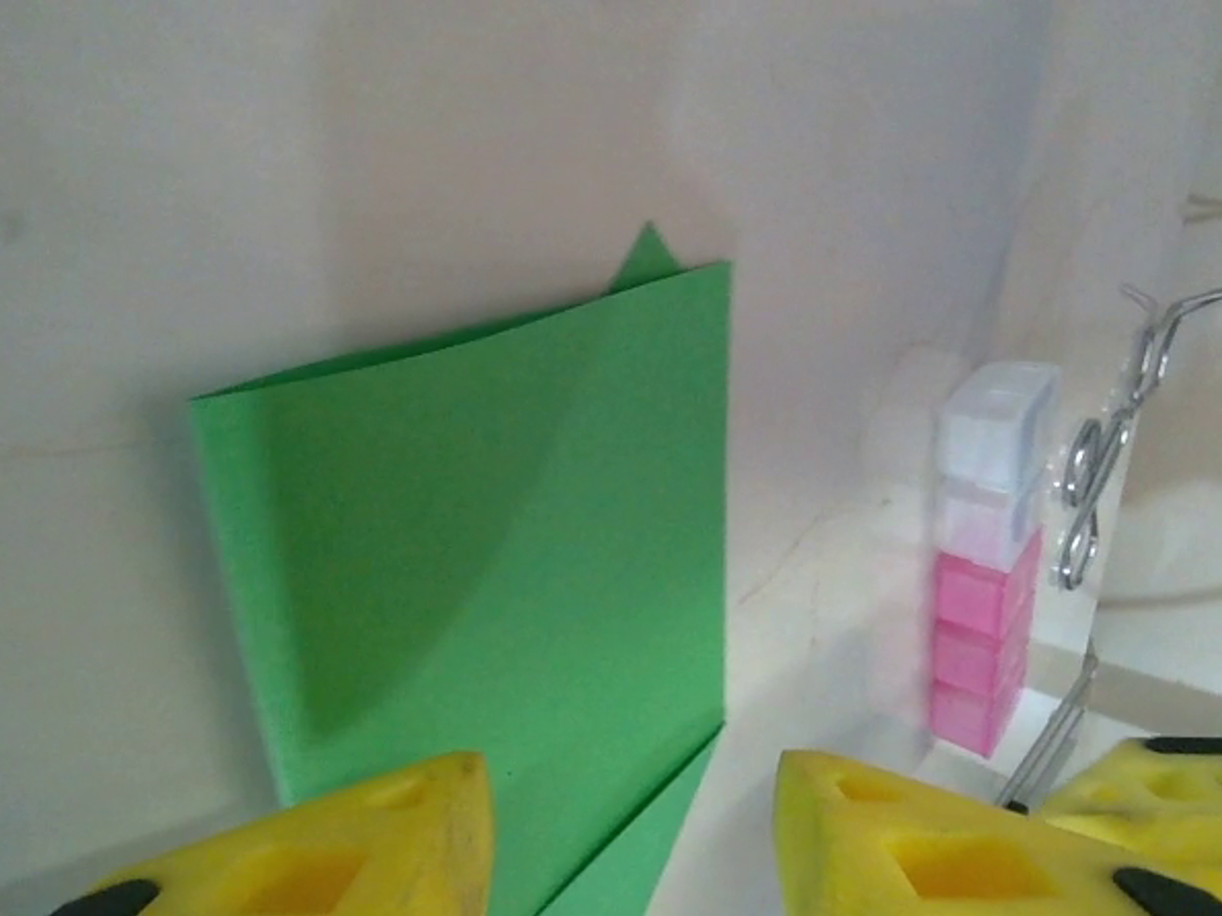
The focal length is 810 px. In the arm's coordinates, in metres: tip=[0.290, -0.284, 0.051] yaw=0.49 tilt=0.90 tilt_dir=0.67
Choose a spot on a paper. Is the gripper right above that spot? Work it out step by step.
Paper: at (495, 576)
Spot straight below the gripper: (454, 699)
Error right in the image ≈ 0.009 m
Error up in the image ≈ 0.015 m
Image right, in the arm's axes = (cos(yaw), sin(yaw)) = (cos(0.49), sin(0.49)) = (0.882, 0.471)
Image up, in the arm's axes = (-sin(yaw), cos(yaw)) = (-0.471, 0.882)
Move = error right × image right + error up × image up = 0.009 × (0.882, 0.471) + 0.015 × (-0.471, 0.882) = (0.001, 0.017) m
Goal = tip + move = (0.290, -0.284) + (0.001, 0.017) = (0.291, -0.267) m
Distance to move = √(0.001² + 0.017²) = 0.017 m
Lined up (within 0.02 m)? 0.017 < 0.02, so yes
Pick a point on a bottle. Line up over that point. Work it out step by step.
Bottle: at (984, 576)
Spot straight below the gripper: (454, 699)
Error right in the image ≈ 0.196 m
Error up in the image ≈ -0.045 m (as if seen from straight overhead; perspective puts the point's pixel above the landing spot)
Image right, in the arm's axes = (cos(yaw), sin(yaw)) = (cos(0.49), sin(0.49)) = (0.882, 0.471)
Image up, in the arm's axes = (-sin(yaw), cos(yaw)) = (-0.471, 0.882)
Move = error right × image right + error up × image up = 0.196 × (0.882, 0.471) + (-0.045) × (-0.471, 0.882) = (0.194, 0.053) m
Goal = tip + move = (0.290, -0.284) + (0.194, 0.053) = (0.484, -0.231) m
Distance to move = √(0.194² + 0.053²) = 0.201 m
Already lined up (within 0.02 m)? 0.201 ≥ 0.02, so no
